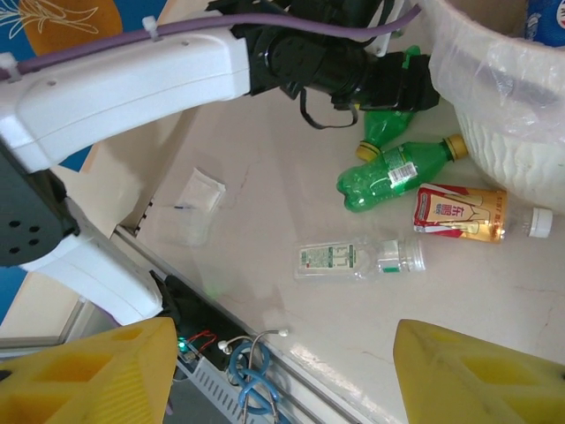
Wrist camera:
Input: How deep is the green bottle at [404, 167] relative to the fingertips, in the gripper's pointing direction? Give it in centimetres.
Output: 32.8
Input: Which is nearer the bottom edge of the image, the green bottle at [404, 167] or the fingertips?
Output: the fingertips
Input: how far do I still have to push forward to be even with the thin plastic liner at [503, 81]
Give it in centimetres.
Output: 11.7
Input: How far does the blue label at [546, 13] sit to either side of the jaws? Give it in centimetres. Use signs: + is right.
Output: +17.2
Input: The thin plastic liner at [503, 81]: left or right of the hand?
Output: right
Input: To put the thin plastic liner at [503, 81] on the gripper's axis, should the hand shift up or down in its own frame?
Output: up
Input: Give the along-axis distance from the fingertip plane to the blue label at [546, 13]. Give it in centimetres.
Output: 19.6
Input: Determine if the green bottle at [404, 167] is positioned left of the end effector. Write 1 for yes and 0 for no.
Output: 0
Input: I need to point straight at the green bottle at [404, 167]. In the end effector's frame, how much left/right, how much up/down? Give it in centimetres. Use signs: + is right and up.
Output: (+14.4, -6.7)
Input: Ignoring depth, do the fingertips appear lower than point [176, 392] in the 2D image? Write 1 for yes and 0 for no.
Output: 0
